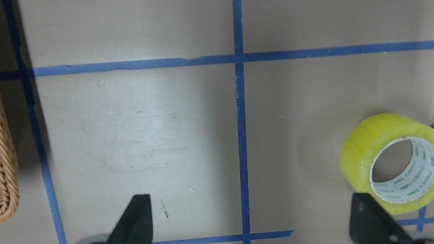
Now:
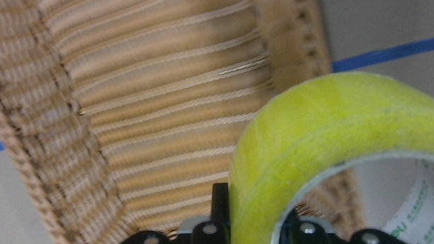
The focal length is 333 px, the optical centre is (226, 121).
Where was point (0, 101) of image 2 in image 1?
out of view
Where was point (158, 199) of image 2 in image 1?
out of view
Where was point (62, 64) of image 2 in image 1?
out of view
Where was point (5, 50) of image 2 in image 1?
out of view
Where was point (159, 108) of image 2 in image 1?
out of view
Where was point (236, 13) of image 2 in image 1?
out of view
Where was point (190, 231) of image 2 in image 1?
on the gripper
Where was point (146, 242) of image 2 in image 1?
on the gripper
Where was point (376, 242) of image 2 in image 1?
on the gripper
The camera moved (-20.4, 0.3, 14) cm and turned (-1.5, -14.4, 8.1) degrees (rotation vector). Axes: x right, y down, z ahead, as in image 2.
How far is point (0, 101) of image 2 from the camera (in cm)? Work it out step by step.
In image 1: out of view, so can't triangulate
Estimated depth ≈ 25.4 cm
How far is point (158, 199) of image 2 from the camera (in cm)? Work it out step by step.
In image 1: out of view, so can't triangulate
Estimated depth ≈ 30.9 cm
